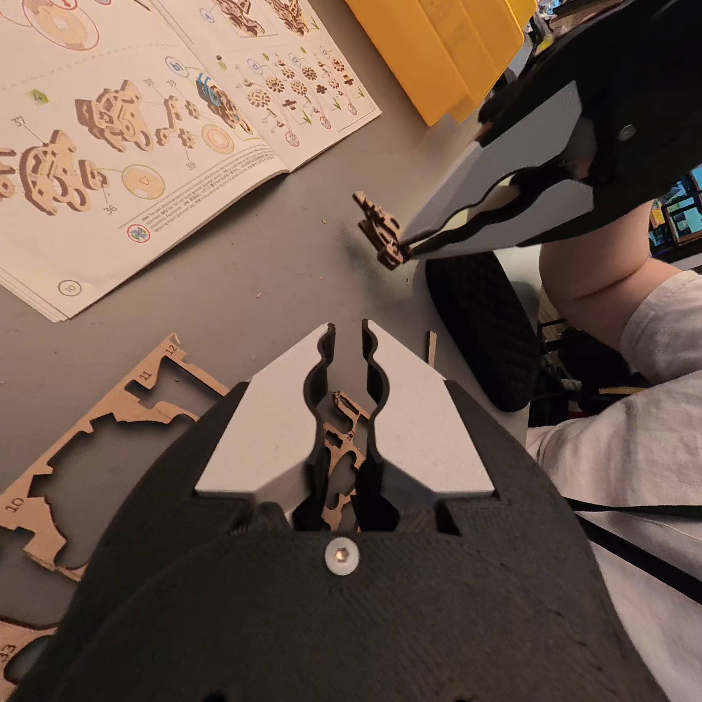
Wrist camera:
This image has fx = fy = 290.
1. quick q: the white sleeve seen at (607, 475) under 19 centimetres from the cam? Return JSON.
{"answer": false}
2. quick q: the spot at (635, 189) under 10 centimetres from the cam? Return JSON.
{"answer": false}
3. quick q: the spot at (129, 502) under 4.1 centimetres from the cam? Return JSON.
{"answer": false}
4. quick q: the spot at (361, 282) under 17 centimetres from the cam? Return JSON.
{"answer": false}
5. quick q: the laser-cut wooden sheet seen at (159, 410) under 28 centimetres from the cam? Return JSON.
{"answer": true}
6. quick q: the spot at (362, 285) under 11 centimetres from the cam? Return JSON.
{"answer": false}
